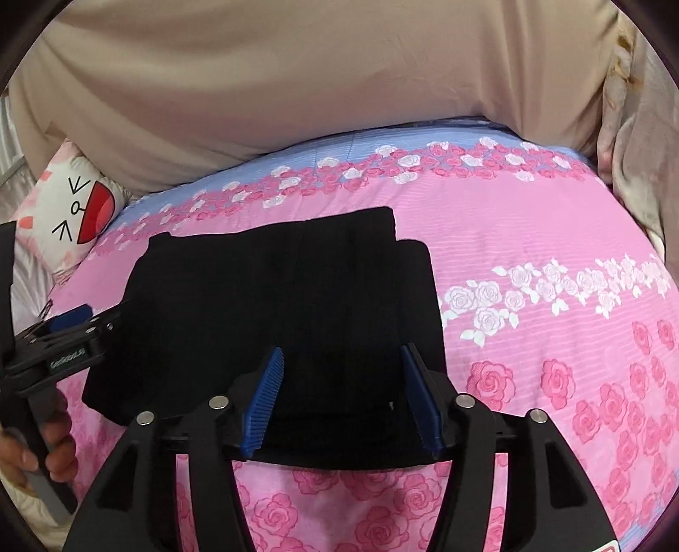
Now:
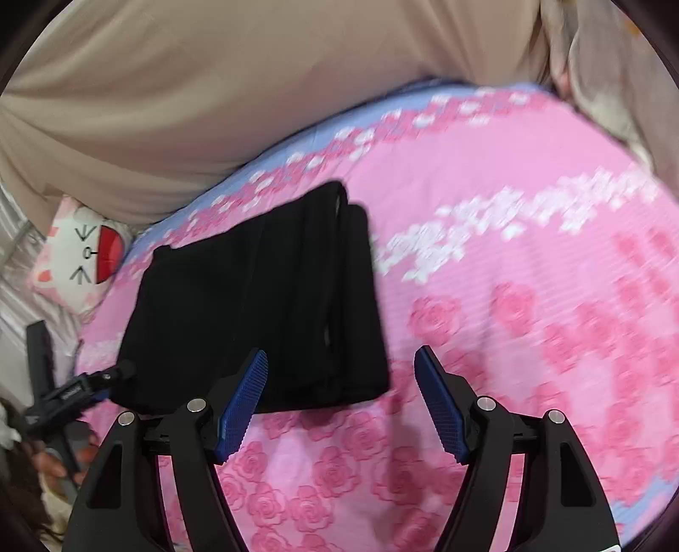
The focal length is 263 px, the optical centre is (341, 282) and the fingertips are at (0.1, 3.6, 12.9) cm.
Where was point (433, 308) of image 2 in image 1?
[490, 374]
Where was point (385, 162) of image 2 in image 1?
[435, 198]
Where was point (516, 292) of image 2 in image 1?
[560, 368]
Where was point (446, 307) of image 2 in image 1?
[501, 375]
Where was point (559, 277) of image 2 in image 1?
[591, 358]
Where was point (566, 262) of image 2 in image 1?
[596, 344]
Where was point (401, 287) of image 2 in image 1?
[460, 347]
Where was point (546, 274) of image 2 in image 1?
[581, 354]
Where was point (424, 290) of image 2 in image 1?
[481, 354]
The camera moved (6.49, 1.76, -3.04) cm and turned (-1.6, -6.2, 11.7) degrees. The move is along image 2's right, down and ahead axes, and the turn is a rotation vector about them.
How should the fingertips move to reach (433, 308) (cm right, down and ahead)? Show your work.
Match in image 1: (490, 374)
Lens distortion: too large to triangulate
Depth ~ 16.8 cm
Right of the camera ~ 6.2 cm
Down from the camera ~ 1.8 cm
From the fingertips = (right, down, depth) - fingertips = (6.2, 1.8, 16.8) - (0.1, 3.6, 12.9) = (6.1, -1.8, 3.9) cm
Between the fingers? no
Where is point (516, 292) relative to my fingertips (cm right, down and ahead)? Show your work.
Match in image 1: (560, 368)
Lens distortion: too large to triangulate
Depth ~ 14.6 cm
Right of the camera ~ 11.6 cm
Down from the camera ~ 0.7 cm
From the fingertips = (right, down, depth) - fingertips = (11.6, 0.7, 14.6) - (0.1, 3.6, 12.9) = (11.5, -2.9, 1.7) cm
Between the fingers? no
